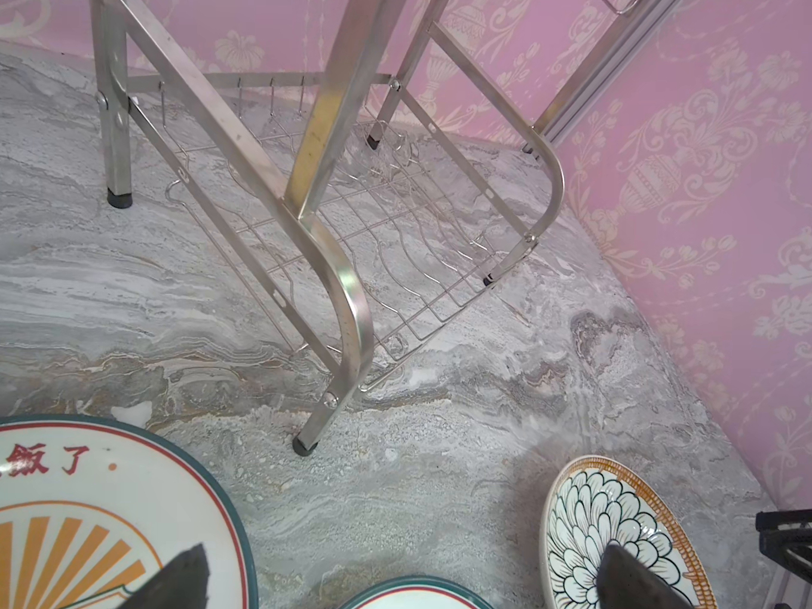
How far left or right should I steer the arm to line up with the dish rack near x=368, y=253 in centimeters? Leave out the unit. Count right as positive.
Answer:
-3.0
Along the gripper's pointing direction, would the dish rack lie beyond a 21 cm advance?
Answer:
Yes.
